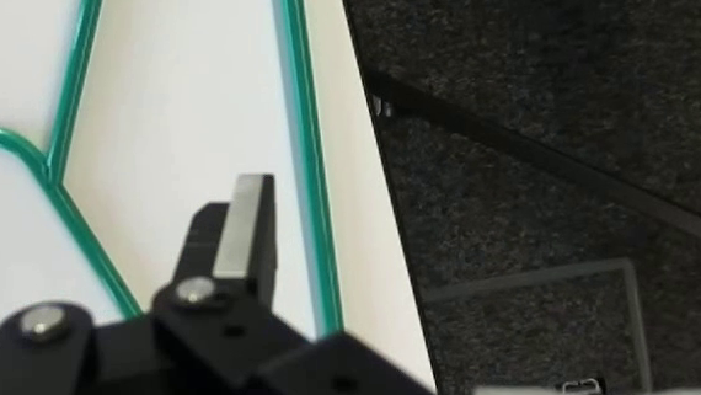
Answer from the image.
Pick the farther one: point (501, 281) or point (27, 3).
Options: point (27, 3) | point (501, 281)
point (501, 281)
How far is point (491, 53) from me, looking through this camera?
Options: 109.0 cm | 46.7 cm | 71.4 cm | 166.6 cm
109.0 cm
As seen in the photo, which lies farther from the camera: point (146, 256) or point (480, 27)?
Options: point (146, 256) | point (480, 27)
point (480, 27)
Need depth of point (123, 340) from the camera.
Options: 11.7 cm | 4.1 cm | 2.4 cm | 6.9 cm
11.7 cm
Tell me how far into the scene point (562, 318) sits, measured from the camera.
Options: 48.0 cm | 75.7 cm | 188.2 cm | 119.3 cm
119.3 cm
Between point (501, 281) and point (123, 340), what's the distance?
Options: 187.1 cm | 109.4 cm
109.4 cm
